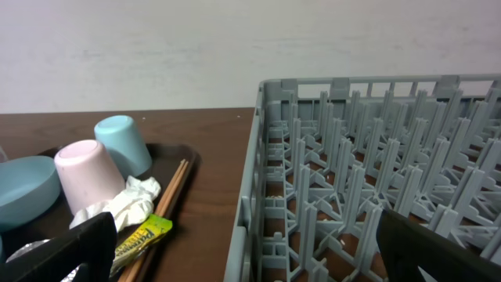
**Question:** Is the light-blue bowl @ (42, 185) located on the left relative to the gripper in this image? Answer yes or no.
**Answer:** Yes.

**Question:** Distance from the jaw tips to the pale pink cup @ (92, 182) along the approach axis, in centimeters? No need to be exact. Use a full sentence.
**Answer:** For the fingertips to be even with the pale pink cup @ (92, 182), the arm must advance 19 cm.

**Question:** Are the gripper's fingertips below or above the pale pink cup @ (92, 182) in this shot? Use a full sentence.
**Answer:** The gripper's fingertips appear below the pale pink cup @ (92, 182) in the shot.

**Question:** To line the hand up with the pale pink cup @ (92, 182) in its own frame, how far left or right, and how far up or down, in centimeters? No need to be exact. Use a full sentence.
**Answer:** The alignment correction needed for the pale pink cup @ (92, 182) in the tool frame is 20 cm left and 11 cm down.

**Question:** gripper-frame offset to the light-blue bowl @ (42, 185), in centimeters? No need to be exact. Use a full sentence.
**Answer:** Using the gripper's own axes, the move from the fingertips to the light-blue bowl @ (42, 185) is 26 cm left, 12 cm down and 20 cm forward.

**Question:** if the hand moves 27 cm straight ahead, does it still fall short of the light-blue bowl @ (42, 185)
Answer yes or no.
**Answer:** No.

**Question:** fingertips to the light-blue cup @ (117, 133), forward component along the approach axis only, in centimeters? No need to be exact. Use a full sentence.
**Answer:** Depth-wise, along the approach, the light-blue cup @ (117, 133) lies in front of the fingers by 26 cm.

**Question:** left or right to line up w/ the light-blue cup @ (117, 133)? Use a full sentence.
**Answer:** Compared with the jaws, the light-blue cup @ (117, 133) is off to the left.

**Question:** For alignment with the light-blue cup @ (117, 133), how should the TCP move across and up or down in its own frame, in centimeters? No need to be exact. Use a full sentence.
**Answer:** To center the light-blue cup @ (117, 133) on the tool axis, the gripper moves 19 cm left and 7 cm down.

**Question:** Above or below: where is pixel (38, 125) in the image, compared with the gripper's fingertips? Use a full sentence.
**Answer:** Pixel (38, 125) appears above the gripper's fingertips in the image.

